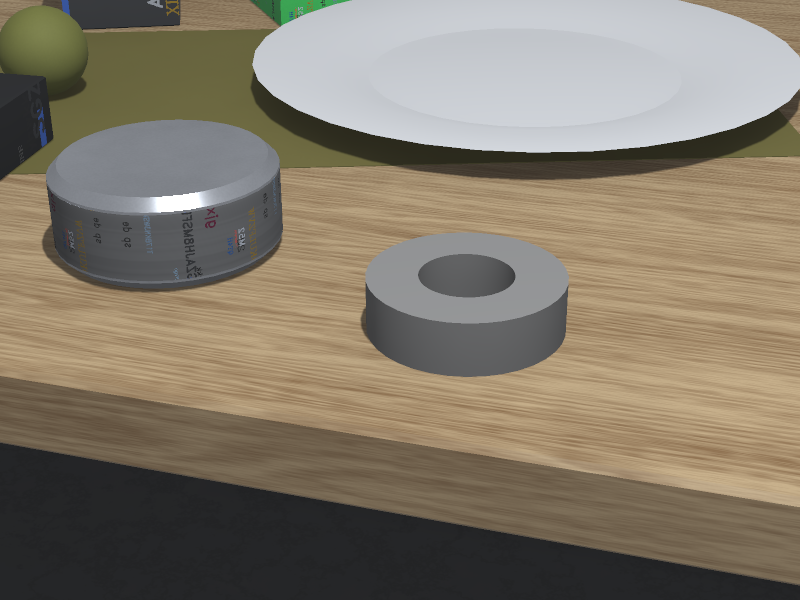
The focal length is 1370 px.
camera range to the plate located at 529,71 (millimeters): 683
depth order the can located at 165,203 vs the ball located at 44,47 - farther: ball
Distance (the ball located at 44,47, the can located at 165,203) (millimeters): 211
shallower of point 153,217 and point 249,33: point 153,217
depth to point 92,32 (millimeters): 762
Euclidean the plate located at 529,71–point 44,195 (millimeters): 254
